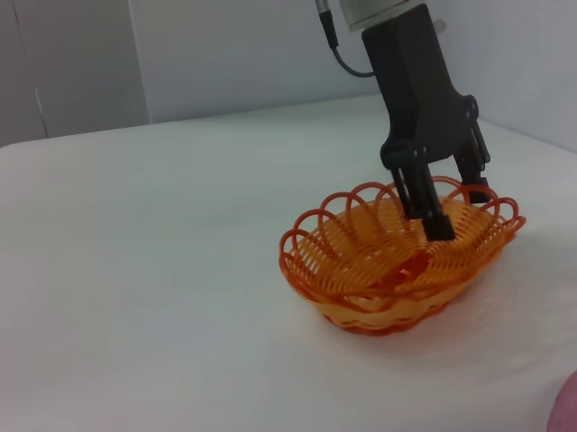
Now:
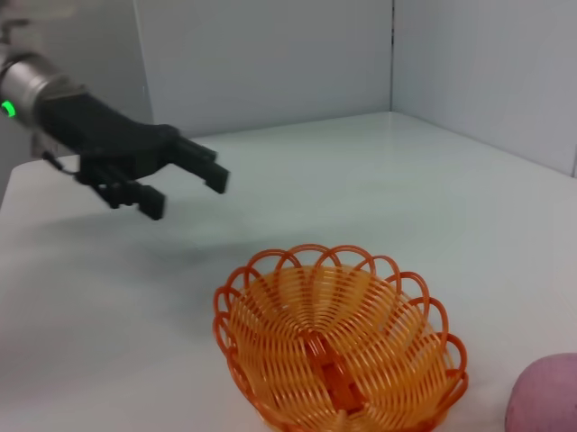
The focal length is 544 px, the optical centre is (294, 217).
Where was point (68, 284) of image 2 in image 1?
[49, 274]
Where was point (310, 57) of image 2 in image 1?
[312, 34]
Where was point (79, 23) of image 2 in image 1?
[69, 0]
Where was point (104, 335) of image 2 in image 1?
[85, 331]
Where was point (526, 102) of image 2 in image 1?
[544, 80]
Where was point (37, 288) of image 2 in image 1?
[14, 278]
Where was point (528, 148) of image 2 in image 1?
[546, 130]
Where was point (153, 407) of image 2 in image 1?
[138, 415]
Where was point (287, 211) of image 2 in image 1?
[288, 195]
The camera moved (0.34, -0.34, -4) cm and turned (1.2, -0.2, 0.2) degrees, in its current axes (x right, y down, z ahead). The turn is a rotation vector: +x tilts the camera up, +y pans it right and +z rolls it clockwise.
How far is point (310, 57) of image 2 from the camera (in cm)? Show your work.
Same point in image 1: (312, 34)
Lens distortion: small
Without the rotation = (312, 34) rotated by (-1.2, 0.2, -0.2) degrees = (313, 47)
Shift in y = 47 − 57 = -10 px
Pixels from centre = 47 − 217 = -170 px
Depth = (focal length × move down − pixels from centre × move ahead) / shift = (544 × (-0.34) − (-170) × (-4)) / (-10) = (-184.96 − 680) / (-10) = -864.96 / (-10) = 86.5 cm
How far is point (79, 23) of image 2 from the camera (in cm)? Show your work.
Same point in image 1: (69, 0)
Lens distortion: small
Without the rotation = (69, 0) rotated by (-1.2, 0.2, -0.2) degrees = (72, 14)
Shift in y = 14 − 23 = -9 px, too small to triangulate
Depth by eye ≈ 103.2 cm
